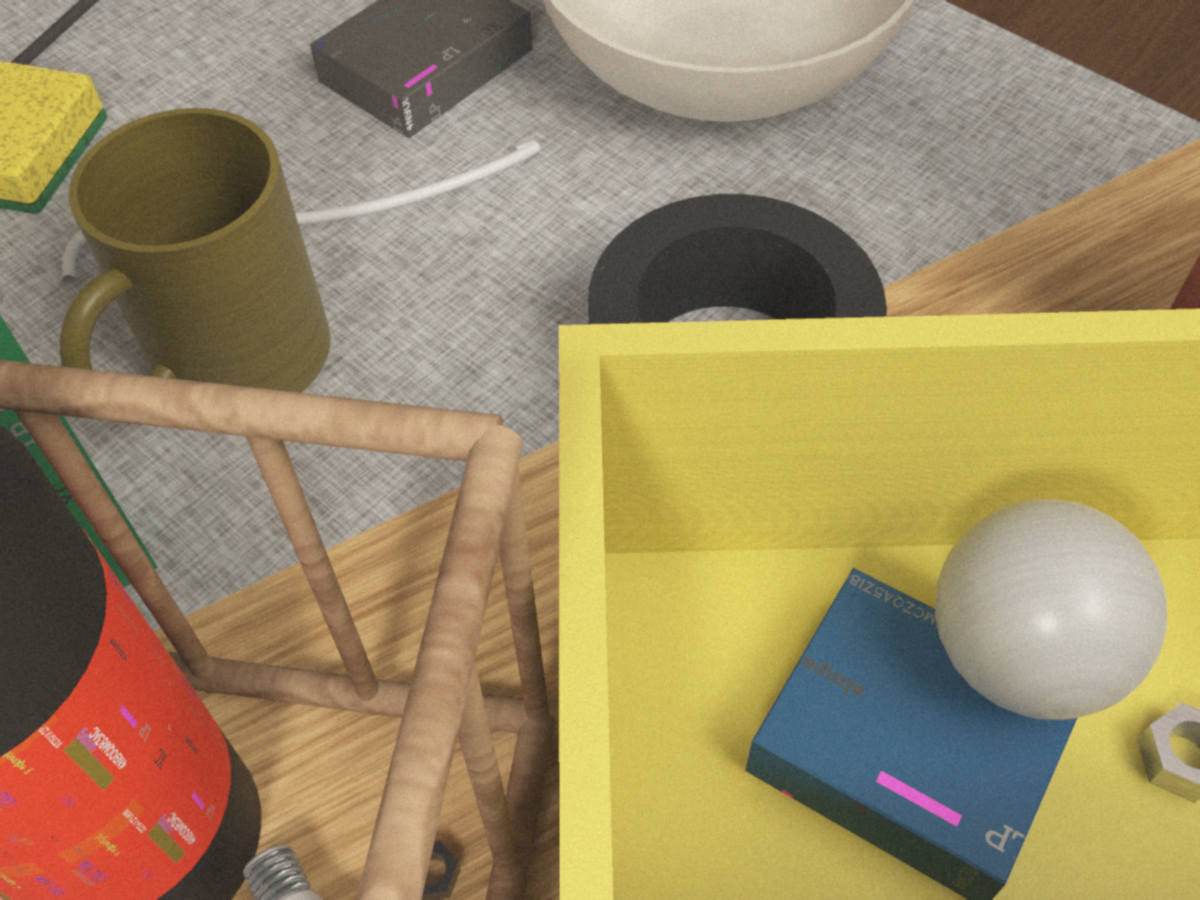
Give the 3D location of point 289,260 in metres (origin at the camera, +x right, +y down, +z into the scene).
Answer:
(-0.117, -0.072, 0.468)

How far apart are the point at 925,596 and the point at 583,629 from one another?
18.2 cm

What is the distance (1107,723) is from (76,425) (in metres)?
0.41

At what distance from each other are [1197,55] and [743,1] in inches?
66.03

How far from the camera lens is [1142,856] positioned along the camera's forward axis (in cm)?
39.7

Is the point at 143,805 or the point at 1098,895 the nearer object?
the point at 143,805

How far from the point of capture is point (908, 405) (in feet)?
1.28

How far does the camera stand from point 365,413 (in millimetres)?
285

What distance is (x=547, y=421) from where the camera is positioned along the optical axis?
503 millimetres

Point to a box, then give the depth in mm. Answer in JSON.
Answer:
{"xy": [906, 743], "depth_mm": 390}

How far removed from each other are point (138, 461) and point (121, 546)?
150 millimetres

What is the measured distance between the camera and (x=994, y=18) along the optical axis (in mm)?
2074

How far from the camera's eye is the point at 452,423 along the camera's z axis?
0.28m

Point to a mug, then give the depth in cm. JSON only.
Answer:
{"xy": [211, 283], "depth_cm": 44.4}

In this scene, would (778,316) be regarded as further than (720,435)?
Yes

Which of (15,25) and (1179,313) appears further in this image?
(15,25)

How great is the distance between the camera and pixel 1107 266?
54.6cm

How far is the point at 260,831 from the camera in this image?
408mm

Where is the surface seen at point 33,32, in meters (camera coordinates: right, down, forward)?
(-0.298, -0.220, 0.653)
